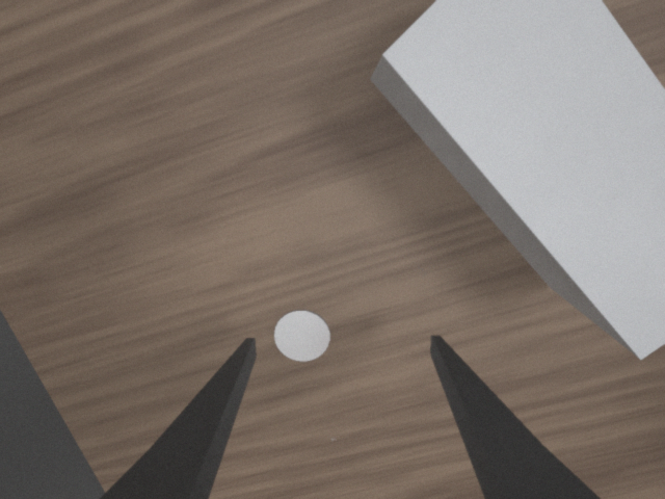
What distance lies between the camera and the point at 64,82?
0.164 meters

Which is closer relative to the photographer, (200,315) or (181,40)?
(181,40)

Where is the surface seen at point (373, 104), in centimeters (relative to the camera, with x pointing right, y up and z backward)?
(1.5, 5.5, -16.2)

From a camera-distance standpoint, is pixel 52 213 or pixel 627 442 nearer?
pixel 52 213

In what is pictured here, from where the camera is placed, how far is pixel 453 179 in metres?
0.169

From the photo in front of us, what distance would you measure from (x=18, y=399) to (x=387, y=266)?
0.186 metres

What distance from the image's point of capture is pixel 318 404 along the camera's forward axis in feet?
0.654

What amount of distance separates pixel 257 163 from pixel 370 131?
46mm

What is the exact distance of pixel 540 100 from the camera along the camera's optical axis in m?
0.106

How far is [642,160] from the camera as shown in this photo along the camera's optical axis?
110mm

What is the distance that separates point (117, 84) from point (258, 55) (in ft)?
0.180

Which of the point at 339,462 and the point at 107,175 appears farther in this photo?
the point at 339,462

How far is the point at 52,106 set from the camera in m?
0.166

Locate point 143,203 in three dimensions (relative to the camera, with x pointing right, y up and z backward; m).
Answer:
(-0.077, 0.019, -0.176)

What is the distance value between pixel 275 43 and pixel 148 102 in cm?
5.4

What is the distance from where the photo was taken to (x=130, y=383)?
199 millimetres

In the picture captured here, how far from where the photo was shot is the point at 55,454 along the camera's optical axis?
214 millimetres
